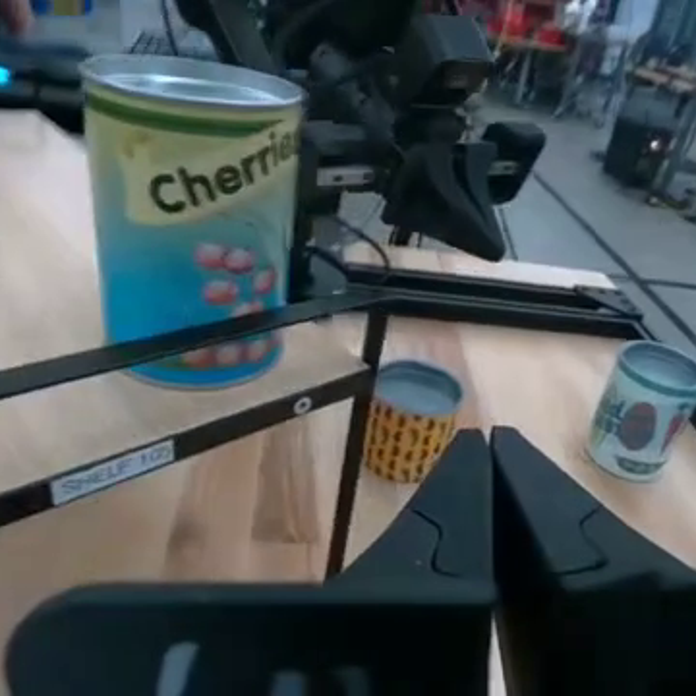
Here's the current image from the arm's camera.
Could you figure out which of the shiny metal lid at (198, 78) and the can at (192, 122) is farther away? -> The shiny metal lid
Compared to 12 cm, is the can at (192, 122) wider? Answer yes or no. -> No
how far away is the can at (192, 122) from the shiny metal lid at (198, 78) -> 1.7 in
